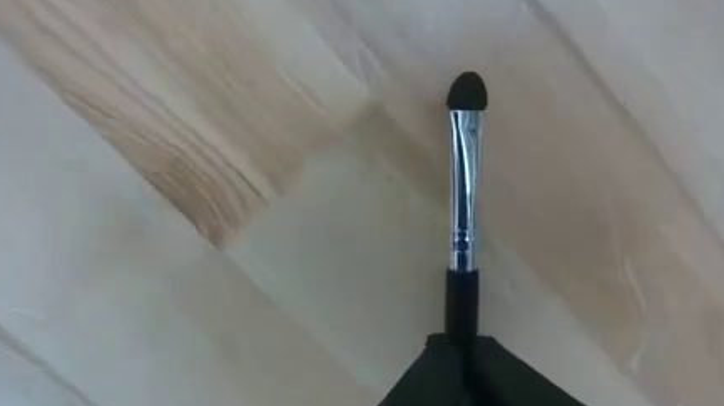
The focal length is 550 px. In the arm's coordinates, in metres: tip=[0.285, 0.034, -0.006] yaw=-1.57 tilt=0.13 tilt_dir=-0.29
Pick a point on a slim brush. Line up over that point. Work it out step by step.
Slim brush: at (462, 176)
Going straight down, the gripper lands at: (457, 342)
Offset right in the image ≈ 0.000 m
Offset up in the image ≈ 0.035 m
Image right, in the arm's axes = (cos(yaw), sin(yaw)) = (cos(-1.57), sin(-1.57)) = (0.001, -1.000)
Image up, in the arm's axes = (-sin(yaw), cos(yaw)) = (1.000, 0.001)
Move = offset right × image right + offset up × image up = 0.000 × (0.001, -1.000) + 0.035 × (1.000, 0.001) = (0.035, 0.000) m
New position = tip + move = (0.285, 0.034) + (0.035, 0.000) = (0.320, 0.034) m
Length of the move = √(0.035² + 0.000²) = 0.035 m
Already lined up (within 0.02 m)? 0.035 ≥ 0.02, so no
